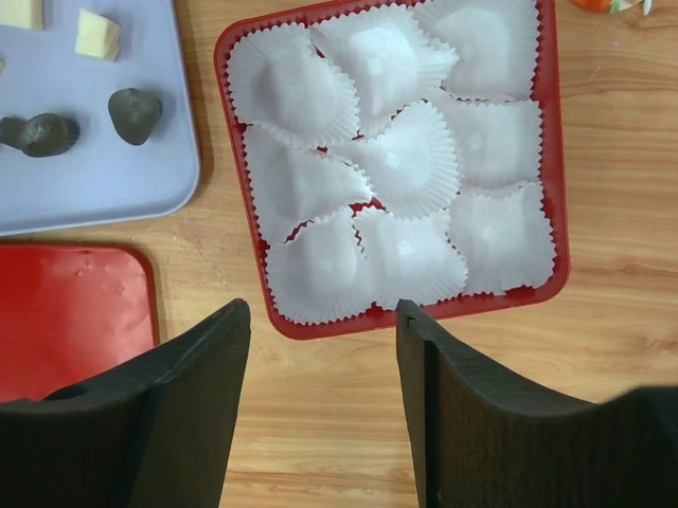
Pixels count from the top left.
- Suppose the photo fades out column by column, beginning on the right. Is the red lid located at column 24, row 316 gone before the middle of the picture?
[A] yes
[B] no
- [B] no
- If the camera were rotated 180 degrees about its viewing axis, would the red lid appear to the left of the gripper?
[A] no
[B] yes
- [A] no
